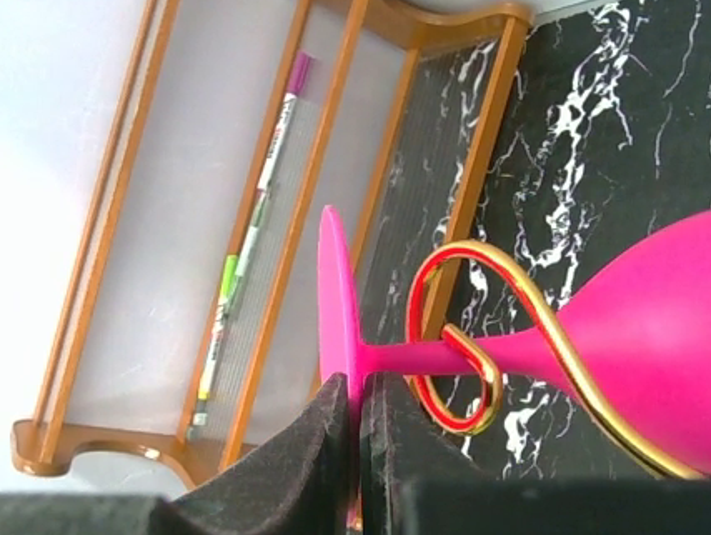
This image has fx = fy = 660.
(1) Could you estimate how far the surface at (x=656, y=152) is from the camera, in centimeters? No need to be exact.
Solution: 45 cm.
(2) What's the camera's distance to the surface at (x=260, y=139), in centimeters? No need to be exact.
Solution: 67 cm.
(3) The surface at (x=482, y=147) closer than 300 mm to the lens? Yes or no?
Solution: No.
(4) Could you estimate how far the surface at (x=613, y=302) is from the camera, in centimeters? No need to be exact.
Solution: 16 cm.
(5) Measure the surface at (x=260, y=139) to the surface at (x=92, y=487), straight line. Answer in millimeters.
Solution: 378 mm.
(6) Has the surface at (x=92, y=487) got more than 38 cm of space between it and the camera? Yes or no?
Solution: Yes.
